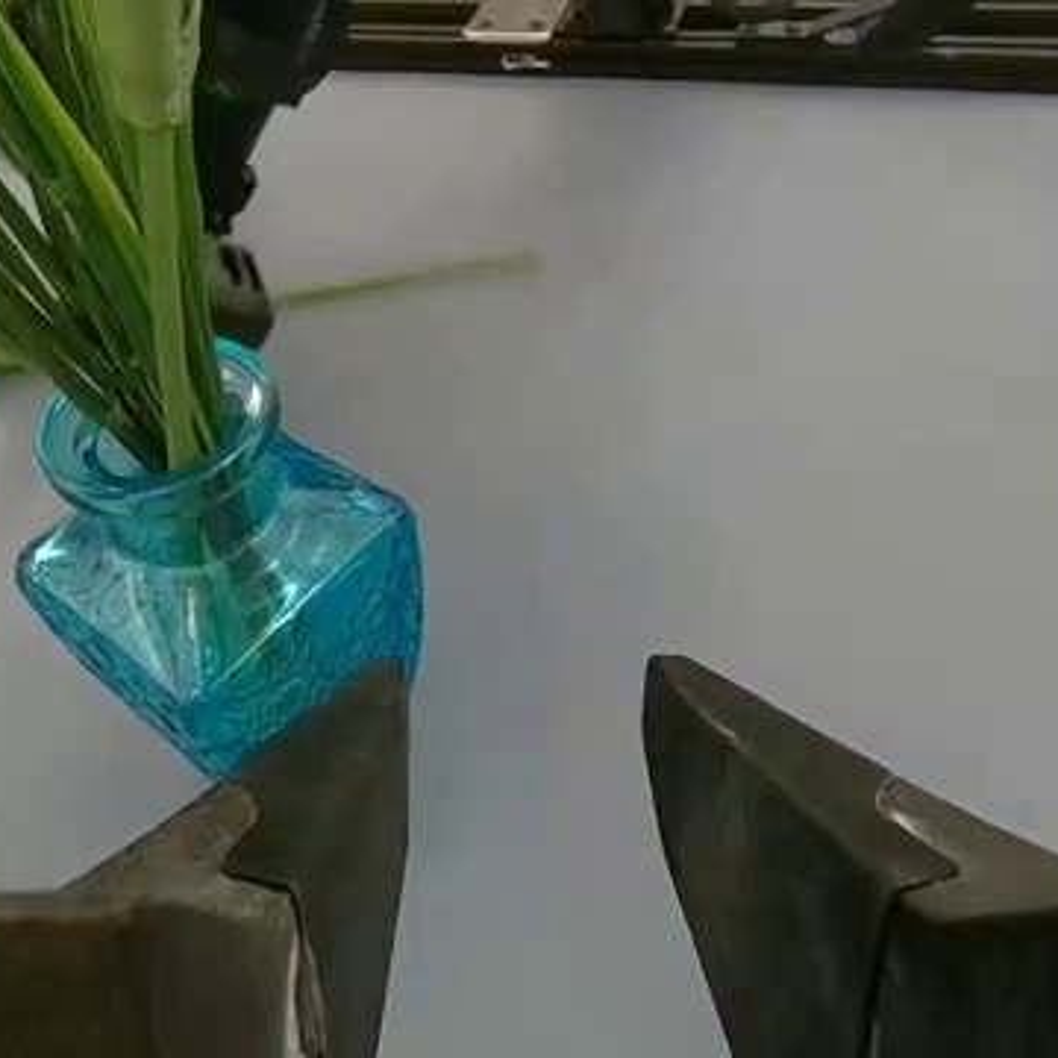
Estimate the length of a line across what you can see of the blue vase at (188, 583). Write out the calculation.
Physical size ≈ 6.5 cm
Endpoints: (98, 677), (314, 452)
Size in pixels = √((314 - 98)² + (677 - 452)²) = 312 px
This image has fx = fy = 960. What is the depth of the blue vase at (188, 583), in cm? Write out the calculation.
Depth = focal length × physical size / size in pixels = 960 × 6.5 / 312 = 20.0 cm
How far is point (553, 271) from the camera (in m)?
0.412
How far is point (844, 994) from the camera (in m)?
0.064
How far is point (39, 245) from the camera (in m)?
0.147
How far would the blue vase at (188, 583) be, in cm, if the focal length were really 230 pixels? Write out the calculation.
Depth = focal length × physical size / size in pixels = 230 × 6.5 / 312 = 4.8 cm
